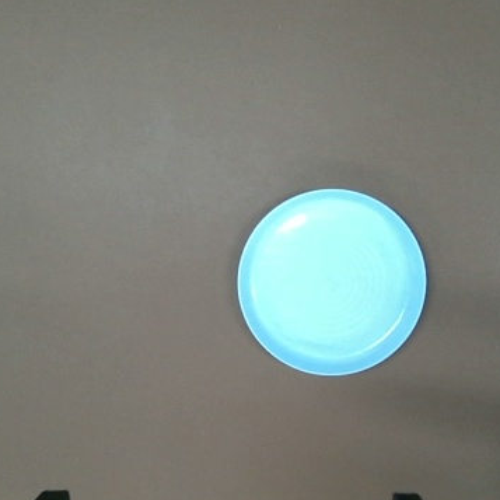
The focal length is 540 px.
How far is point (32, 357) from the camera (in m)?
0.61
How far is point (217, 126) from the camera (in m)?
0.55
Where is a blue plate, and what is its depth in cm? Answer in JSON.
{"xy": [331, 282], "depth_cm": 54.8}
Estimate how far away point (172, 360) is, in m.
0.59
